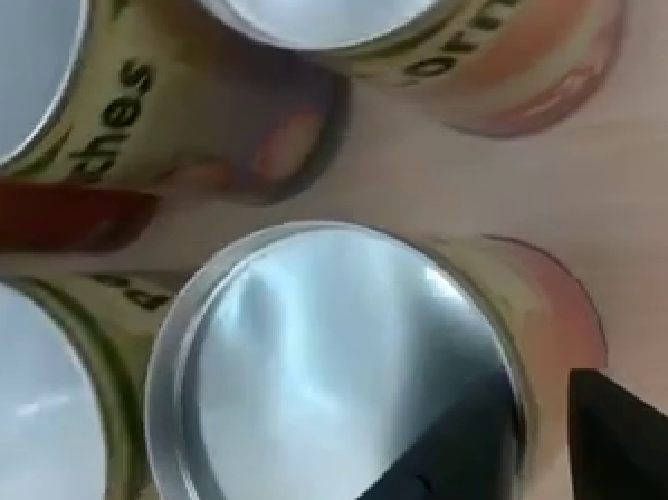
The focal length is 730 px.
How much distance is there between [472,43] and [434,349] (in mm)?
55

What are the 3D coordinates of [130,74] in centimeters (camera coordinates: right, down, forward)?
(-3.8, -3.4, 14.9)

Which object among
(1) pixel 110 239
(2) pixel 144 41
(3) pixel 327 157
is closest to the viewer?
(2) pixel 144 41

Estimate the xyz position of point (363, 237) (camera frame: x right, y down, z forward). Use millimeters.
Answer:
(5, -2, 111)

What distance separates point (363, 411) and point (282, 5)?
0.218 feet

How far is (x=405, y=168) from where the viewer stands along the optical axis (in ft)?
0.707

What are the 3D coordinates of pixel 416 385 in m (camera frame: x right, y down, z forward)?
(0.012, 0.020, 0.107)

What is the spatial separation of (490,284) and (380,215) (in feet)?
0.338

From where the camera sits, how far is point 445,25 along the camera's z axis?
0.115 metres

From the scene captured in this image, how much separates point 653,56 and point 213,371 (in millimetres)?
138

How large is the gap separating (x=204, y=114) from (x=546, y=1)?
0.264ft

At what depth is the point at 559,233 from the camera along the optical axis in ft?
0.635

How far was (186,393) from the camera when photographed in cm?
12.6

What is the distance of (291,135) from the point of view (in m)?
0.202

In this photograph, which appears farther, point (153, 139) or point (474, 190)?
point (474, 190)

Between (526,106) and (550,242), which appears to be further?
(550,242)

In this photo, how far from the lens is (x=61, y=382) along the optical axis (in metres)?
0.146

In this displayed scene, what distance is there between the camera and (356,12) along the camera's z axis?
11.5 cm

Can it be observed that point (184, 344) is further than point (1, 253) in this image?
No

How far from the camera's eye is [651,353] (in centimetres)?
18.2

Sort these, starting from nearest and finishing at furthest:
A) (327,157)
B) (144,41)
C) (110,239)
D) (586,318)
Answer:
(144,41), (586,318), (327,157), (110,239)

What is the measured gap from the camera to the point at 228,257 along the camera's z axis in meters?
0.121
